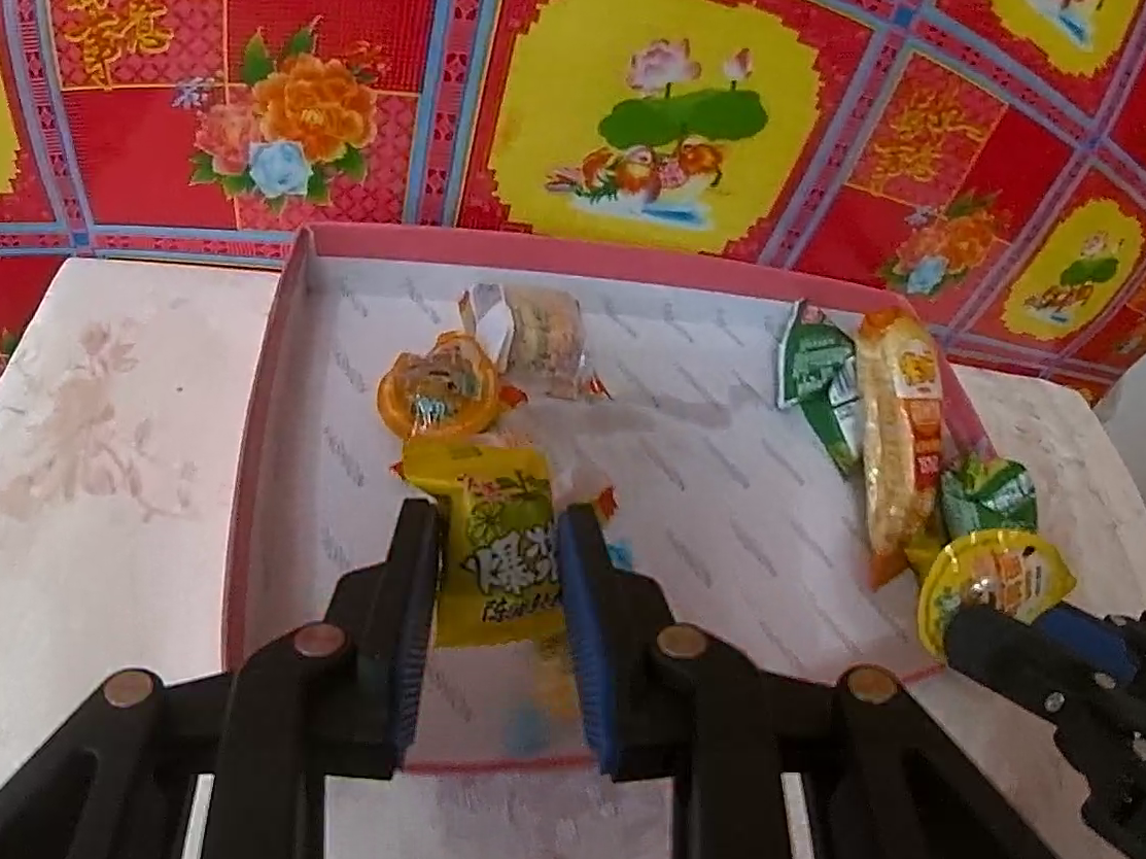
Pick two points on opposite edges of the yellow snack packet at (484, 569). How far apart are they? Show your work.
Actual size ≈ 4.1 cm
Edge pixels: (472, 441), (492, 644)
Size in pixels = √((492 - 472)² + (644 - 441)²) = 204 px
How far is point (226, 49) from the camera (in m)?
0.170
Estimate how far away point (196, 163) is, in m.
0.201
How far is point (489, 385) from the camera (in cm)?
19.7
